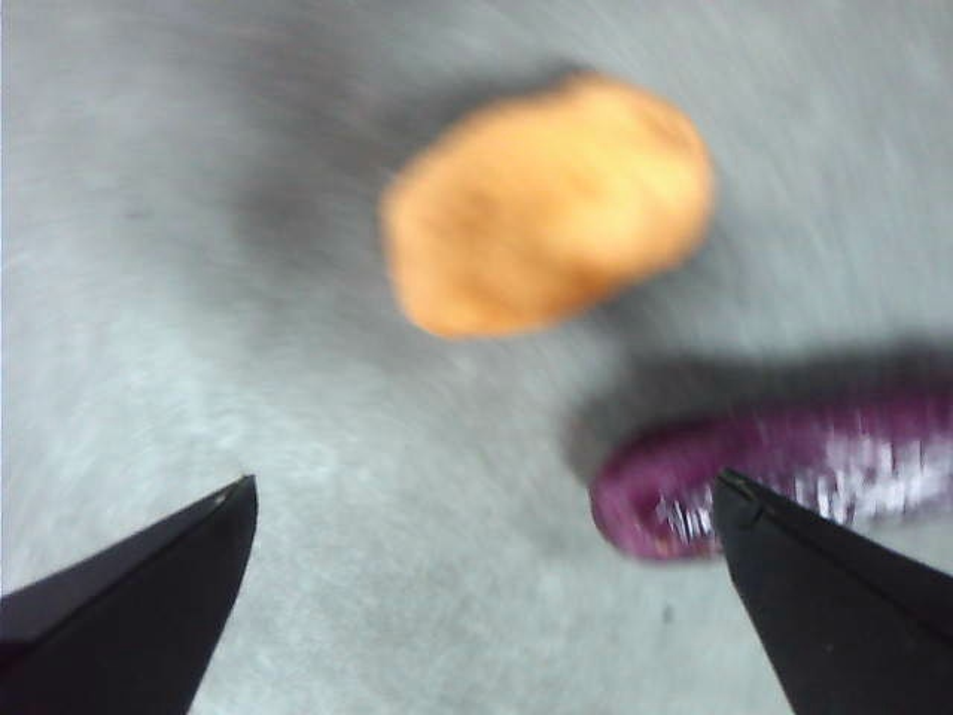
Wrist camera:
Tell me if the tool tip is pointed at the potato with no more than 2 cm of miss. no
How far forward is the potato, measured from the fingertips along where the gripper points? approximately 6 cm
